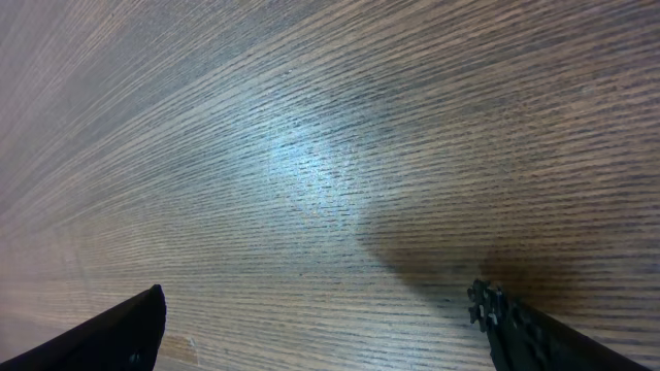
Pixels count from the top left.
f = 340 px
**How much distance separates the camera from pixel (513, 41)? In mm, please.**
94 millimetres.

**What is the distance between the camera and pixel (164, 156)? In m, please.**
0.196 metres.

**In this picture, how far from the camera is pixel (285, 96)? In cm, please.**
14.1 centimetres.

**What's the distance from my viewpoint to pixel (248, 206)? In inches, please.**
6.4 inches.

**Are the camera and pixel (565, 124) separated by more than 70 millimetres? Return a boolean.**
True

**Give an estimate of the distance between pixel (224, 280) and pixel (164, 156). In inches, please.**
3.2 inches.

